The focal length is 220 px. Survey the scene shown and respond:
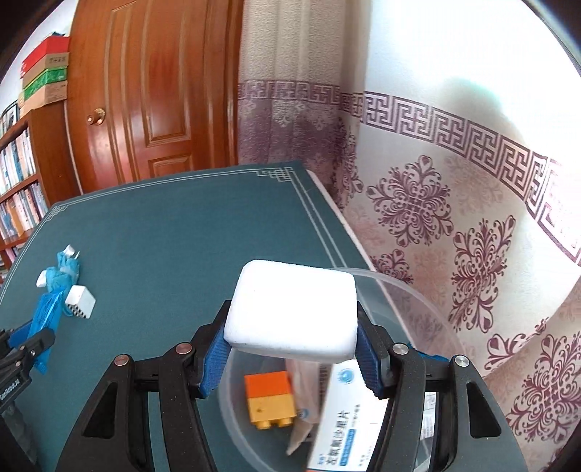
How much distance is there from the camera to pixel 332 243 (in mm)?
319

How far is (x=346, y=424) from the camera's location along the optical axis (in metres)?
0.105

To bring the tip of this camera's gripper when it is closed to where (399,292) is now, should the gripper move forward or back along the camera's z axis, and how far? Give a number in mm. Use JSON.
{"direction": "forward", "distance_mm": 92}

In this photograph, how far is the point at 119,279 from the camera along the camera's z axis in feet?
0.782

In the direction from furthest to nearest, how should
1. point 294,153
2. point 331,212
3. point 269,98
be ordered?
1. point 294,153
2. point 269,98
3. point 331,212

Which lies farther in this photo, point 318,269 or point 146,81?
point 146,81

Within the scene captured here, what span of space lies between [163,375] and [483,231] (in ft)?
0.953

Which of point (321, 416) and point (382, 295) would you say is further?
point (382, 295)

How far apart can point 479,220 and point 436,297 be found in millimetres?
127

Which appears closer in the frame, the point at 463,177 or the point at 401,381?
the point at 401,381

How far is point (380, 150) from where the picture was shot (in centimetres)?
26.4

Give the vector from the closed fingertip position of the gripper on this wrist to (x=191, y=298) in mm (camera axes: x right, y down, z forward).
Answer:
(-117, 24, 104)

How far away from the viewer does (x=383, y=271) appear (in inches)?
14.59

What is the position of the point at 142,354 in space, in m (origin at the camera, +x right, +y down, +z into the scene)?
(-0.153, 0.112, 0.172)

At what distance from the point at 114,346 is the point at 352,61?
23.77 inches

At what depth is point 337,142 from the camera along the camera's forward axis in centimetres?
49.2

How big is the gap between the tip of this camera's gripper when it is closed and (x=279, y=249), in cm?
17.7

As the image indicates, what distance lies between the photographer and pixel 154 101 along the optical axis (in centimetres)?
58.2

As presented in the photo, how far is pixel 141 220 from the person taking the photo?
336mm

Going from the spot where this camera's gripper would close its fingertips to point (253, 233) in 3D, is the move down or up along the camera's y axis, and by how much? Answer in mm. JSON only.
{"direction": "up", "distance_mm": 55}

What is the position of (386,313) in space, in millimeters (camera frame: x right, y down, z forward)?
(108, 77, 229)

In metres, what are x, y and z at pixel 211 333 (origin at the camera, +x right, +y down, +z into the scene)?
(-0.033, 0.037, 0.083)

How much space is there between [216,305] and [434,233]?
0.986ft

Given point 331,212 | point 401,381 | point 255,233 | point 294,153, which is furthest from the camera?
point 294,153

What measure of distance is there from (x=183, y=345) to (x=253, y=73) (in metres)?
0.500

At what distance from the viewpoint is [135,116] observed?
23.18 inches

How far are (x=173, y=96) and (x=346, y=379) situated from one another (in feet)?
3.032
